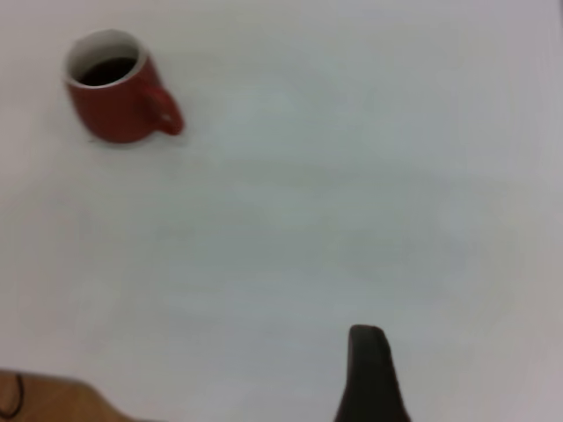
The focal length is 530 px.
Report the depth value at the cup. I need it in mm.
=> 539
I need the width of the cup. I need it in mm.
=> 95
